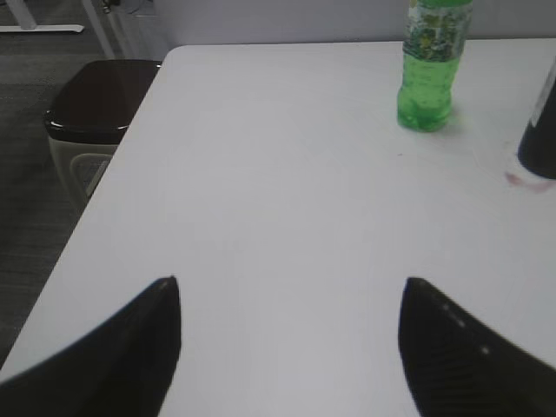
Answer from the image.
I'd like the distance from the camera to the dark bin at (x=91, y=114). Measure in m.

Depth: 0.743 m.

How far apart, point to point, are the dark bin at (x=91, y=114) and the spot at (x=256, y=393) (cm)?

It's about 60.6 cm.

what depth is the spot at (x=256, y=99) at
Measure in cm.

The depth is 52.2 cm.

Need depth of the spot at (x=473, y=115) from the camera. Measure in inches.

The spot at (x=473, y=115) sits about 18.4 in away.

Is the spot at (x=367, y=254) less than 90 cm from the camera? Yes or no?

yes

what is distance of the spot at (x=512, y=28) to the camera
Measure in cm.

It's about 55.1 cm away.

